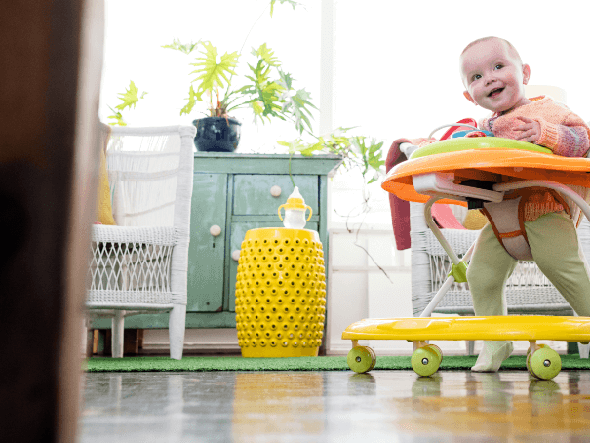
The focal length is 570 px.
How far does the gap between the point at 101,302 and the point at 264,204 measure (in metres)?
0.92

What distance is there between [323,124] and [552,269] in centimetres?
233

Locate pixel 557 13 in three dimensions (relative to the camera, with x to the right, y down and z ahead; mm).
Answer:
(1617, -1285, 3544)

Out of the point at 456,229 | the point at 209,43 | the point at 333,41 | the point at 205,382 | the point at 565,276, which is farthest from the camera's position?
the point at 333,41

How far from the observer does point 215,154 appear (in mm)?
2527

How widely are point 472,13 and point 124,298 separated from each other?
2.85 meters

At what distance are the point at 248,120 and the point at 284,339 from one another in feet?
4.89

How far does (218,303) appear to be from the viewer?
2.42m

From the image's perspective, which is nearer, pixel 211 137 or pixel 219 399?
pixel 219 399

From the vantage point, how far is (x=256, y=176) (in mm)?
2541

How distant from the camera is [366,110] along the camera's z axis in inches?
140

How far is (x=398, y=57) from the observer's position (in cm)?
359

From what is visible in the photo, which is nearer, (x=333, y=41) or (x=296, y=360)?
(x=296, y=360)

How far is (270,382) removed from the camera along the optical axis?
3.42 feet

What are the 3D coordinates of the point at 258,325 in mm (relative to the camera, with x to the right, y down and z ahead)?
(-135, 386, 2100)

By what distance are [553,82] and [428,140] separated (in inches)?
98.5

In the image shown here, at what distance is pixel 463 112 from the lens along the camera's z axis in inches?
139

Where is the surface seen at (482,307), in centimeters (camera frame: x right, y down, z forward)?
(47, 22, 145)

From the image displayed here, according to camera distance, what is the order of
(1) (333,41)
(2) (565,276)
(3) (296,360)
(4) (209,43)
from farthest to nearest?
(1) (333,41), (4) (209,43), (3) (296,360), (2) (565,276)

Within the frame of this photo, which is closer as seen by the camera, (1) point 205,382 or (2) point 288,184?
(1) point 205,382

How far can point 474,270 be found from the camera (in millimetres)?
1456

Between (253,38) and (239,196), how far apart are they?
4.36ft

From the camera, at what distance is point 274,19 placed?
3.46 m
